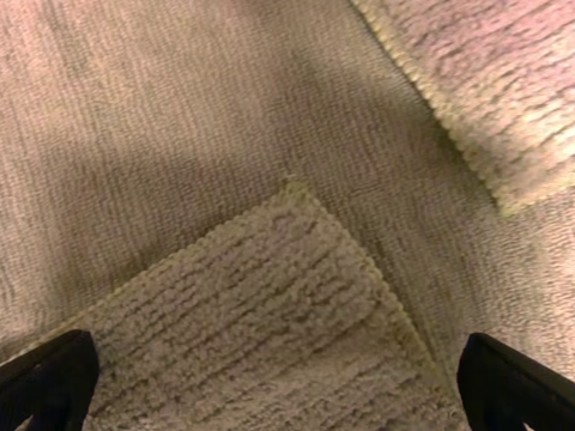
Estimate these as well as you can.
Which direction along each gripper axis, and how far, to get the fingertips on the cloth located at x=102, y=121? Left: 4.8 centimeters, up: 4.8 centimeters, forward: 3.8 centimeters.
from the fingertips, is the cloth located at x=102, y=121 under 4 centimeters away No.
